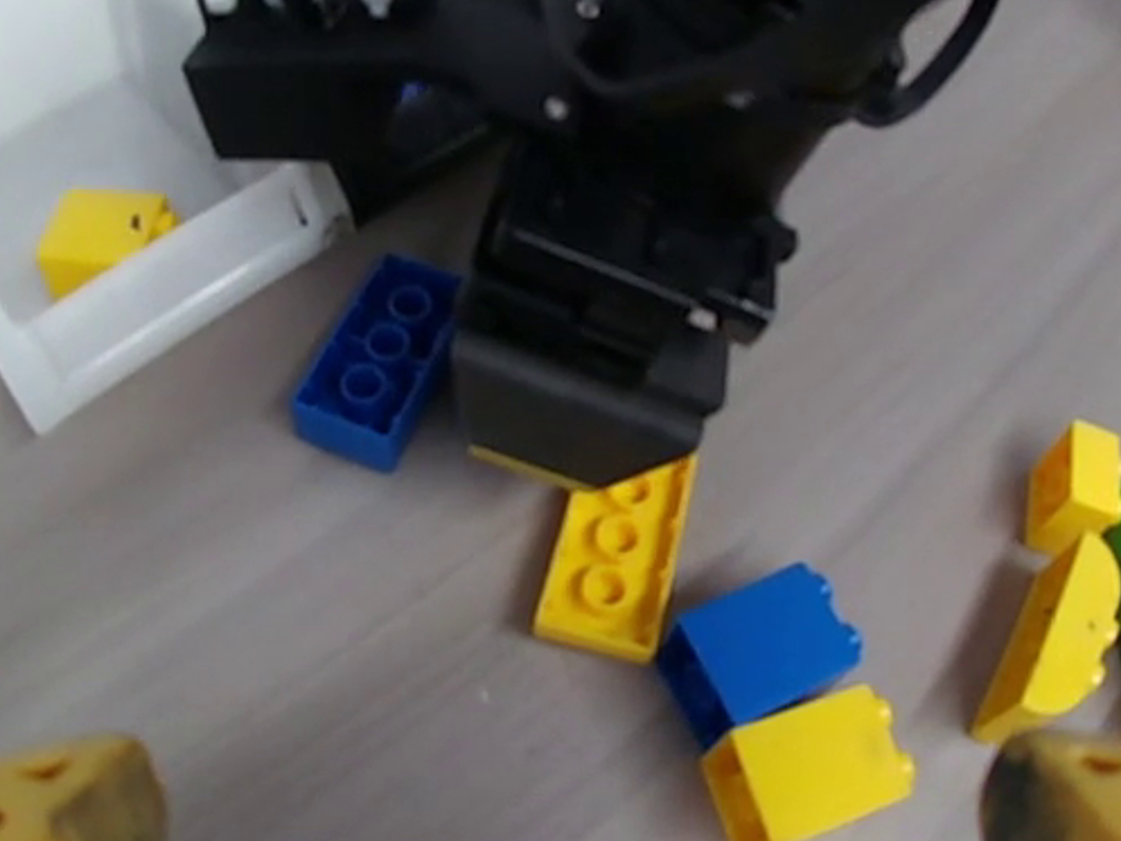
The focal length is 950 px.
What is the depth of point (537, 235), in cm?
18.1
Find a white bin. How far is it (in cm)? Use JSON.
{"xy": [30, 86], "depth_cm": 34.2}
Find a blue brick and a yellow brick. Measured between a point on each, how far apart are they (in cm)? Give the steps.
Blue brick: pixel (375, 375), depth ~ 27.0 cm
Yellow brick: pixel (607, 589), depth ~ 24.9 cm
Gap across the image ~ 8.7 cm
Depth gap = 27.0 - 24.9 = 2.1 cm
Distance = sqrt(gap across the image**2 + depth gap**2) = sqrt(8.7**2 + 2.1**2) = 8.9 cm
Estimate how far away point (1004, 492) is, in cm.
28.9
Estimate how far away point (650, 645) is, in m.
0.236
